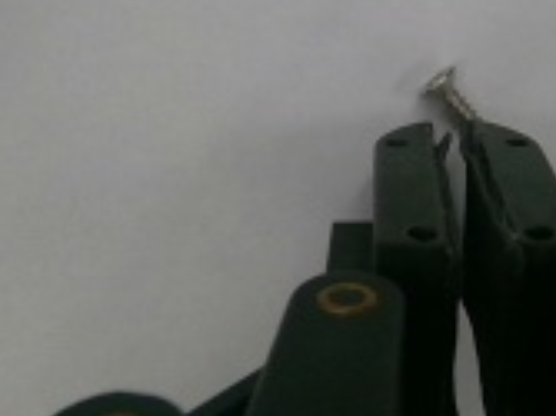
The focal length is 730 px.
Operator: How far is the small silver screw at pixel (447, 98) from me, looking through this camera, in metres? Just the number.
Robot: 0.109
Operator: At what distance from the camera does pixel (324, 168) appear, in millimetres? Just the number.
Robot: 112
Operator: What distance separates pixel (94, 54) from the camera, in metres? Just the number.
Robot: 0.113
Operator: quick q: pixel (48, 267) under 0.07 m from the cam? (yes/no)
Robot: No.
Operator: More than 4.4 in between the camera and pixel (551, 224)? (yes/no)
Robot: No.
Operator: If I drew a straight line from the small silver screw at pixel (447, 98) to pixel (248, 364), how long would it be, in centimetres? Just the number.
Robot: 5.2
